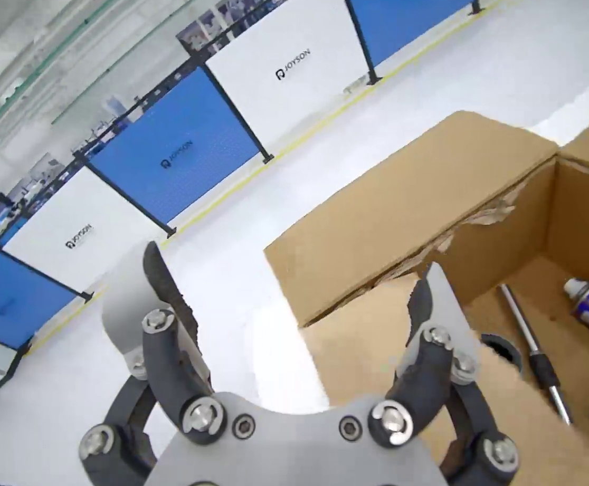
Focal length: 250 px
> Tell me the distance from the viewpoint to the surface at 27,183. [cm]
625.7 cm
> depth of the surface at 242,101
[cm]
236.9 cm
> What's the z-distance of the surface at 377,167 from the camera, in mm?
313 mm
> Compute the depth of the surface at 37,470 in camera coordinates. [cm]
142.4 cm
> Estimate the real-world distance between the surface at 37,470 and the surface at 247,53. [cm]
355.6 cm
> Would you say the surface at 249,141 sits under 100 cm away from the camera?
no
